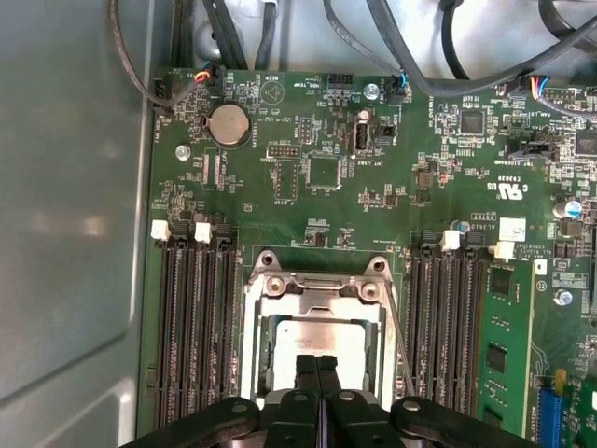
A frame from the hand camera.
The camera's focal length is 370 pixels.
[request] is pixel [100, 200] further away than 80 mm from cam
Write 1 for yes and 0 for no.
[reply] 1
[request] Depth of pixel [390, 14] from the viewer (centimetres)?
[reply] Pixel [390, 14] sits about 13.6 cm away.
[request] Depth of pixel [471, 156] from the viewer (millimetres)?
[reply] About 186 mm.
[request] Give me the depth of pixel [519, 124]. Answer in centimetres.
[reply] Somewhere near 18.6 cm.
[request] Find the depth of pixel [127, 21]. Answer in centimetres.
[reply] It's roughly 16.3 cm from the lens.
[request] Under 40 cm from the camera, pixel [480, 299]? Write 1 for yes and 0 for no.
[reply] 1
